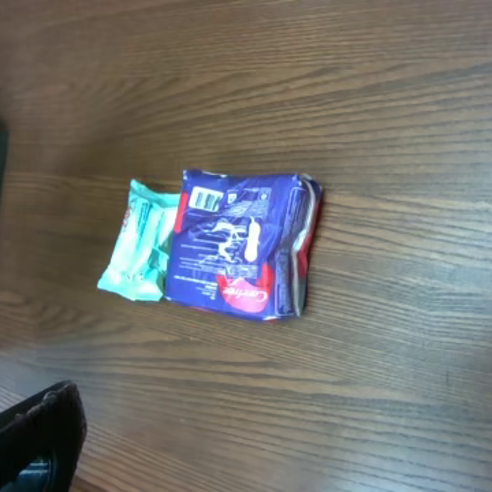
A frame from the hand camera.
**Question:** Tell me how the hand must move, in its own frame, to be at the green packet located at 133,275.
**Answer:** left 16.9 cm; down 14.7 cm; forward 32.7 cm

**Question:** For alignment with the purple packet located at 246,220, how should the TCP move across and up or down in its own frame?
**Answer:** left 4.3 cm; down 6.7 cm

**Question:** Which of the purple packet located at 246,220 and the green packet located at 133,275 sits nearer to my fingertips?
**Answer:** purple packet

